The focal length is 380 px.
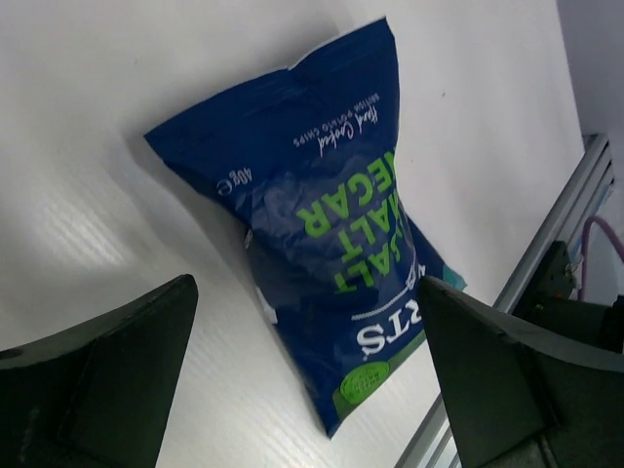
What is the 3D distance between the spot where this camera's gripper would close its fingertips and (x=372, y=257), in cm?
3.4

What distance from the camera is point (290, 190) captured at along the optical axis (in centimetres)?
14.8

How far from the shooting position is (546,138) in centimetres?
39.3

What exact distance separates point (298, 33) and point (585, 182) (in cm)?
43.1

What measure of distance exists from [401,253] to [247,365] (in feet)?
0.307

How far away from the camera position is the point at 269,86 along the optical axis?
0.155 metres

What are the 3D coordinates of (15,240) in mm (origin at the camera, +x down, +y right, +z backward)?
(1, -103, -130)

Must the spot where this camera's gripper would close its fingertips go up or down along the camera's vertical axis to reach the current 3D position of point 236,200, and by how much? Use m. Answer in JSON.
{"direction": "up", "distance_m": 0.033}

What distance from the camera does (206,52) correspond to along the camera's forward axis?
168 mm

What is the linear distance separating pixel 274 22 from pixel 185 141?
9.2cm

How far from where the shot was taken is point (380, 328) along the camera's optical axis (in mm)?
184

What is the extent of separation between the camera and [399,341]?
197 mm

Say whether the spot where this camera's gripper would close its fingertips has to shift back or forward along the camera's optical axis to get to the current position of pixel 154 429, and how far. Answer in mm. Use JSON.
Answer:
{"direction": "back", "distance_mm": 39}

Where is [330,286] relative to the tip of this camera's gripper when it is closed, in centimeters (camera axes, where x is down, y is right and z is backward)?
(0.2, 0.9, -1.6)

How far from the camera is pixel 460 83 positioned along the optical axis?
29.1 centimetres

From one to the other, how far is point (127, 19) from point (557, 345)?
18.0 centimetres

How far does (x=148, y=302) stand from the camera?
112 mm

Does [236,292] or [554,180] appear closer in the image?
[236,292]

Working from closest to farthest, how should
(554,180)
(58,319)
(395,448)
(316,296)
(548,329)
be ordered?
1. (58,319)
2. (316,296)
3. (395,448)
4. (548,329)
5. (554,180)

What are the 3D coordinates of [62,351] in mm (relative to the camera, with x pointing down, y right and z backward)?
(23, -51, -76)

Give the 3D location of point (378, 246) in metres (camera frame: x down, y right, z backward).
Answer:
(0.004, 0.029, -0.167)

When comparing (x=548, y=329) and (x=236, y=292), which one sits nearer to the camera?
(x=236, y=292)

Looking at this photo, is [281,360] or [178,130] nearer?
[178,130]

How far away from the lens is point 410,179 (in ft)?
0.852

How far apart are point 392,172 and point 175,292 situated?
0.105 m

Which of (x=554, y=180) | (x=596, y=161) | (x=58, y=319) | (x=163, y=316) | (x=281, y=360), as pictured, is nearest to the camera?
(x=163, y=316)

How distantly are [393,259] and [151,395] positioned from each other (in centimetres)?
11.1
